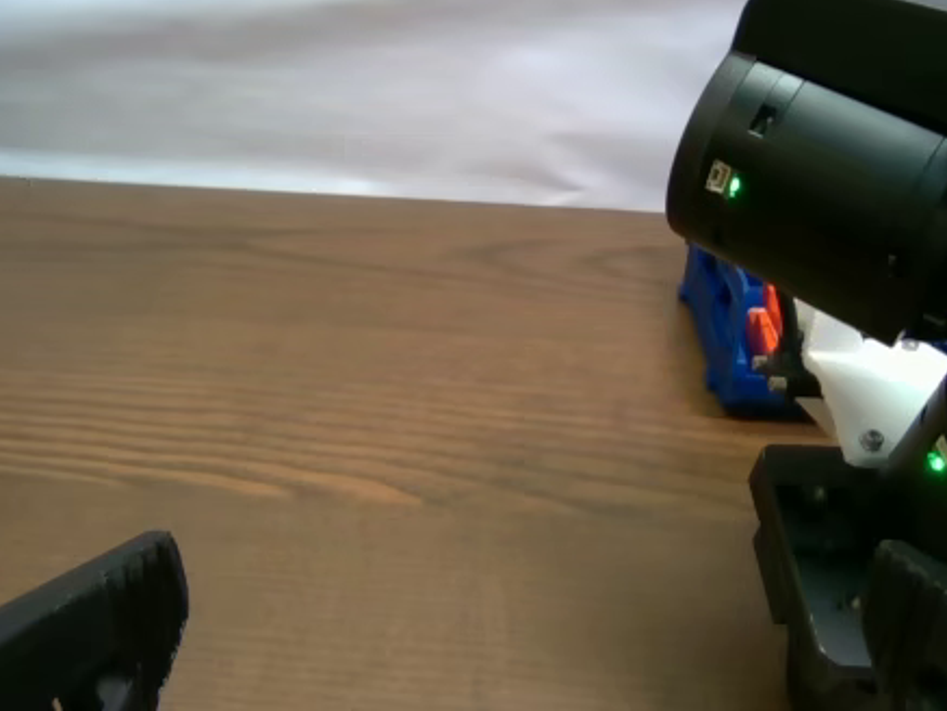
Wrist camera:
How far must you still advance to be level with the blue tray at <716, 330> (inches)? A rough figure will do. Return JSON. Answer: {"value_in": 12}
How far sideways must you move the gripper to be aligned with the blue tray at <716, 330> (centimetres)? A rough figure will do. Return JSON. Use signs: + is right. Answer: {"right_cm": 11}
